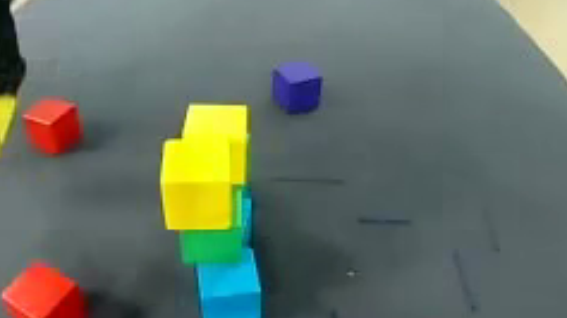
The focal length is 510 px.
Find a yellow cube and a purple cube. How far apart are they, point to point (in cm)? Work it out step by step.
Yellow cube: at (197, 166), depth ≈ 21.8 cm
Purple cube: at (297, 82), depth ≈ 39.8 cm
Gap in the image plane ≈ 9.1 cm
Depth gap = 39.8 - 21.8 = 18.0 cm
Straight-line distance = √(gap in the image plane² + depth gap²) = √(9.1² + 18.0²) = 20.2 cm
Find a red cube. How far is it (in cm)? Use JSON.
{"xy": [46, 309], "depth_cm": 22.5}
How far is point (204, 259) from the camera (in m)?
0.25
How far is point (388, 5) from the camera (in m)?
0.62
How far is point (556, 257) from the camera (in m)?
0.30
